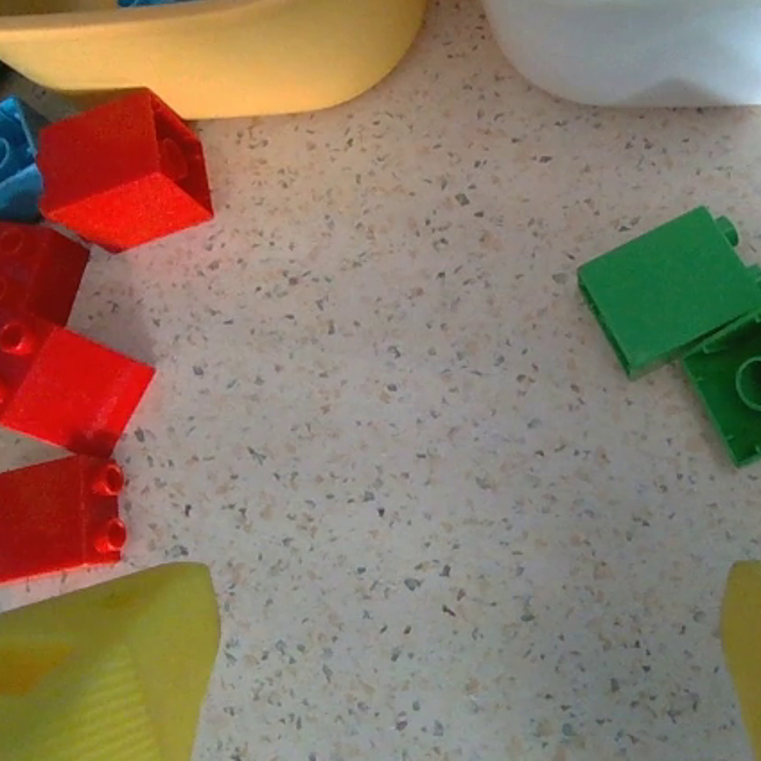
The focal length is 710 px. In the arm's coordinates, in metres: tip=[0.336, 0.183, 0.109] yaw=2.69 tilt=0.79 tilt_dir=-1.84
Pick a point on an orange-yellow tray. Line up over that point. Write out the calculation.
Orange-yellow tray: at (241, 70)
Going straight down, the gripper lands at: (532, 582)
Error right in the picture ≈ -0.074 m
Error up in the picture ≈ 0.141 m
Picture right, in the arm's axes = (cos(yaw), sin(yaw)) = (cos(2.69), sin(2.69)) = (-0.900, 0.436)
Picture up, in the arm's axes = (-sin(yaw), cos(yaw)) = (-0.436, -0.900)
Move = error right × picture right + error up × picture up = -0.074 × (-0.900, 0.436) + 0.141 × (-0.436, -0.900) = (0.005, -0.159) m
Target = tip + move = (0.336, 0.183) + (0.005, -0.159) = (0.341, 0.024) m
Length of the move = √(0.005² + (-0.159)²) = 0.159 m
Lined up already (within 0.02 m)? 0.159 ≥ 0.02, so no
